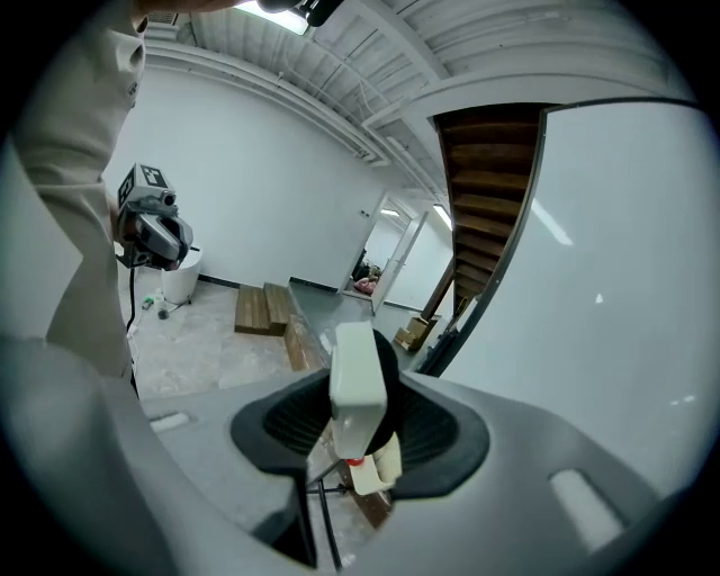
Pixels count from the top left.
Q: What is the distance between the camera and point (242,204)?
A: roughly 1.79 m
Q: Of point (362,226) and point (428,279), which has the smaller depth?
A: point (362,226)
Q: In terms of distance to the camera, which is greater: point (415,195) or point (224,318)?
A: point (415,195)
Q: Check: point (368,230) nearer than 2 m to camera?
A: no
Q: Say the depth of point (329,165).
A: roughly 2.13 m
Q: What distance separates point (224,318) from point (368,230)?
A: roughly 2.52 m
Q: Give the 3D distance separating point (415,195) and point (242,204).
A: roughly 2.86 m
